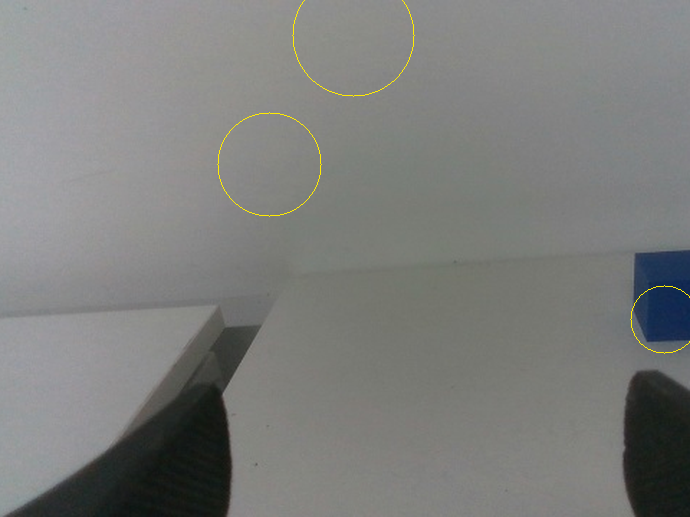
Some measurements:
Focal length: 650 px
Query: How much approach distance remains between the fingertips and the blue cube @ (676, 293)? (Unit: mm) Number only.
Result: 321
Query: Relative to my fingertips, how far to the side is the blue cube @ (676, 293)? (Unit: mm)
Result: right: 190
